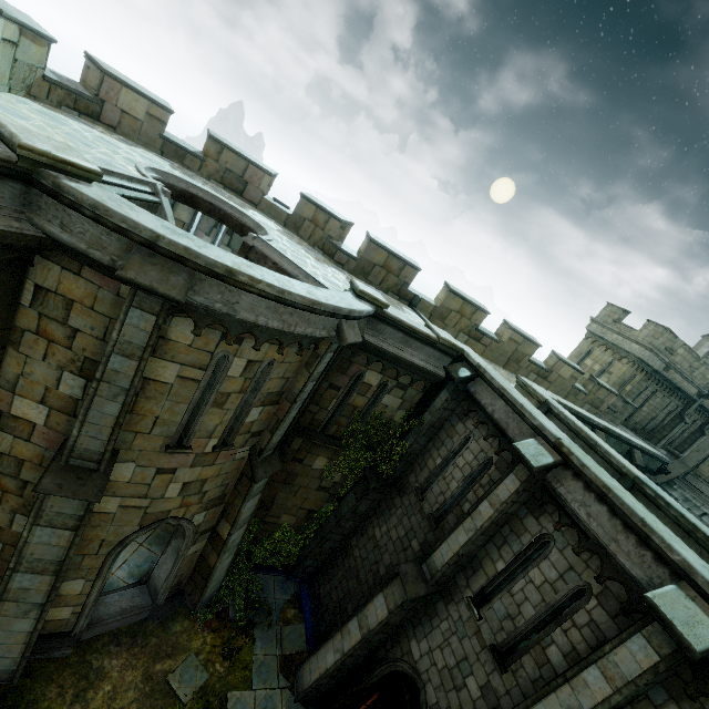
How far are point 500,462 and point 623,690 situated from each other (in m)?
4.33

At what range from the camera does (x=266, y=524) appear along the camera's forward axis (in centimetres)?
1230

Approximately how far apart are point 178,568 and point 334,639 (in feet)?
15.7

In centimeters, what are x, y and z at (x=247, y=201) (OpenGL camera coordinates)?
(-407, 584, -1349)

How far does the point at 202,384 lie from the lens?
6.82m

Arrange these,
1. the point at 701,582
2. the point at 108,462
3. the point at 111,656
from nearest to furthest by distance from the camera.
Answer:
the point at 701,582 < the point at 108,462 < the point at 111,656

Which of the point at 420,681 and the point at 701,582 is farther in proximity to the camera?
the point at 420,681

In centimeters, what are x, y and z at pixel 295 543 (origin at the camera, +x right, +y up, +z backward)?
(-212, -676, -1270)

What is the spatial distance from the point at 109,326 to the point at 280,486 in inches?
310

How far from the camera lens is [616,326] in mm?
21906

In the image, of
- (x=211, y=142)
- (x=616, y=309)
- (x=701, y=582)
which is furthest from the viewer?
(x=616, y=309)

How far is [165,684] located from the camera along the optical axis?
917 cm

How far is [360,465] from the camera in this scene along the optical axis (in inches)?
480

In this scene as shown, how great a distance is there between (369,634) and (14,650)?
7797 millimetres

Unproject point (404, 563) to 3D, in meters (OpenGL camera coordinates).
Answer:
(1.33, -5.49, -9.33)

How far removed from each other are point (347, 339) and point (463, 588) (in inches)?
261

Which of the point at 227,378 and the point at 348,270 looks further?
the point at 348,270

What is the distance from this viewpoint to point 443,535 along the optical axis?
955cm

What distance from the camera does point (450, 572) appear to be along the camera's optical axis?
28.5 ft

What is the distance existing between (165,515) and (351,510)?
581 cm

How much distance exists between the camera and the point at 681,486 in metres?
17.4

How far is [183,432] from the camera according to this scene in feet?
25.1
